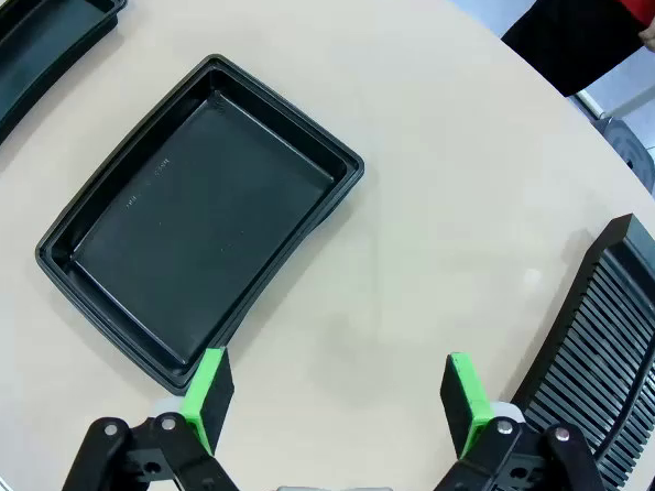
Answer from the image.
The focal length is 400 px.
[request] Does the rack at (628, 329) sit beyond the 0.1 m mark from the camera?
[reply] yes
